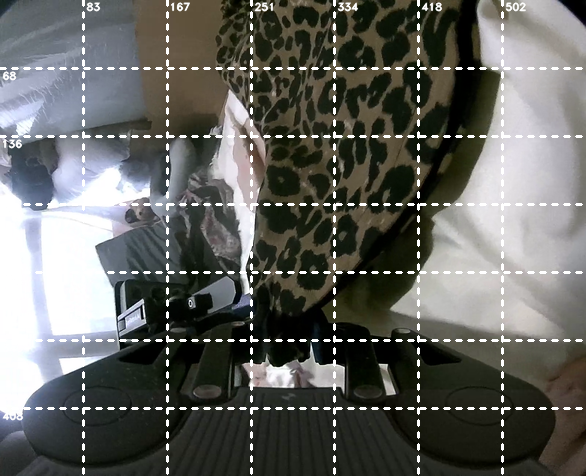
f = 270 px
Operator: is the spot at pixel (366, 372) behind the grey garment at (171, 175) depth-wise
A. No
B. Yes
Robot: A.
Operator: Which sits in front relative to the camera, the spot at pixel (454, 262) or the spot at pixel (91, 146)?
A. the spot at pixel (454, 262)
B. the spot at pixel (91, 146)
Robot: A.
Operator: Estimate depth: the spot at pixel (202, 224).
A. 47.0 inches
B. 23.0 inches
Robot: B.
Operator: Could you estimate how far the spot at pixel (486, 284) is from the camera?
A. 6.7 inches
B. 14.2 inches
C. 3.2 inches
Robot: C.
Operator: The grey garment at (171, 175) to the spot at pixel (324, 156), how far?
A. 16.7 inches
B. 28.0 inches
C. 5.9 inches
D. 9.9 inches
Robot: B.
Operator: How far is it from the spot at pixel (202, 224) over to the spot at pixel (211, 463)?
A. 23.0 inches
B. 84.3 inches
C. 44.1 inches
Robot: A.
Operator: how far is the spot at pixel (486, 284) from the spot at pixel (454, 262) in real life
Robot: 0.7 inches
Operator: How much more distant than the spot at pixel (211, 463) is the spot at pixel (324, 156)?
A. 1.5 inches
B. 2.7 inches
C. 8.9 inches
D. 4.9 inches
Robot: D.
